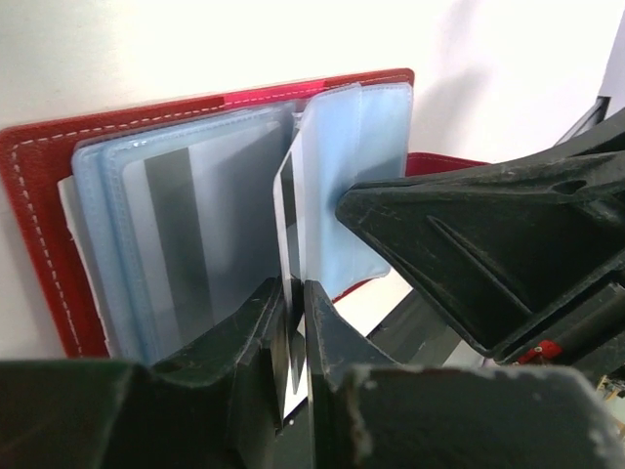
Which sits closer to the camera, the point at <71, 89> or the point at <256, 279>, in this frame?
point at <71, 89>
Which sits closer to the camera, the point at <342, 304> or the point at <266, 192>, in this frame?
point at <266, 192>
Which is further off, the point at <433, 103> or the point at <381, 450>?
point at <433, 103>
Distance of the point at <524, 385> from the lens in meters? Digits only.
0.032
